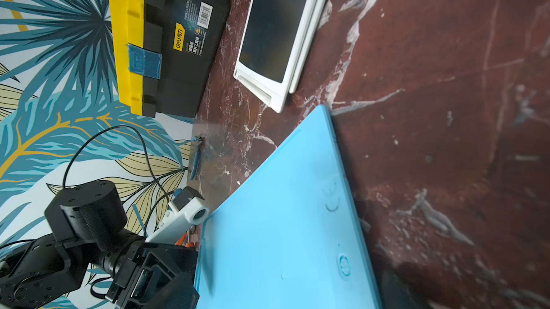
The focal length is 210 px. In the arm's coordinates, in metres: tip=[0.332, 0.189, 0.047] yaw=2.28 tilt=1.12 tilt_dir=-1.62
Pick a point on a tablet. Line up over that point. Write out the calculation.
Tablet: at (283, 14)
Going straight down, the gripper lands at: (338, 271)
Offset right in the image ≈ -0.048 m
Offset up in the image ≈ 0.195 m
Image right, in the arm's axes = (cos(yaw), sin(yaw)) = (cos(2.28), sin(2.28)) = (-0.651, 0.759)
Image up, in the arm's axes = (-sin(yaw), cos(yaw)) = (-0.759, -0.651)
Move = offset right * image right + offset up * image up = -0.048 * (-0.651, 0.759) + 0.195 * (-0.759, -0.651) = (-0.117, -0.163) m
Goal = tip + move = (0.332, 0.189) + (-0.117, -0.163) = (0.215, 0.026) m
Distance to move = sqrt((-0.117)^2 + (-0.163)^2) = 0.201 m
Lined up to begin with (within 0.02 m)? 0.201 >= 0.02, so no
